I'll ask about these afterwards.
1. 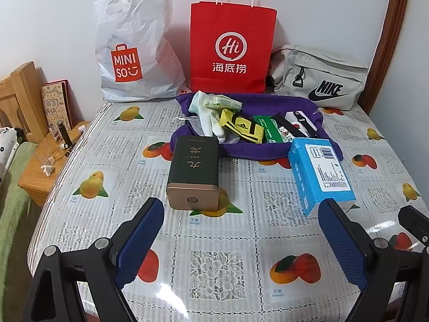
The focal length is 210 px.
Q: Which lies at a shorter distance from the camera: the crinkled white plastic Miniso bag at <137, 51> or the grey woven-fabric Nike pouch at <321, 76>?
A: It looks like the crinkled white plastic Miniso bag is nearer.
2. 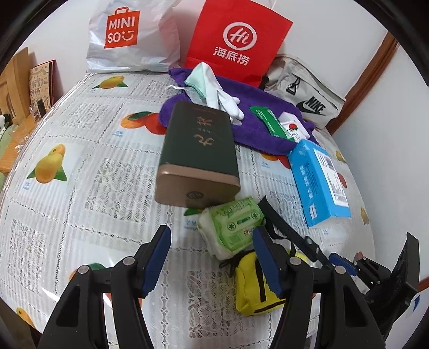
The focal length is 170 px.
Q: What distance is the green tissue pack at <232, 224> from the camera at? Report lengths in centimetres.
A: Around 17.0 cm.
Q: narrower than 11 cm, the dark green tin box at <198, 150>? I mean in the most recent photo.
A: yes
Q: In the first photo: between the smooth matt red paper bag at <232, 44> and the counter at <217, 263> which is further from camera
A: The smooth matt red paper bag is further away.
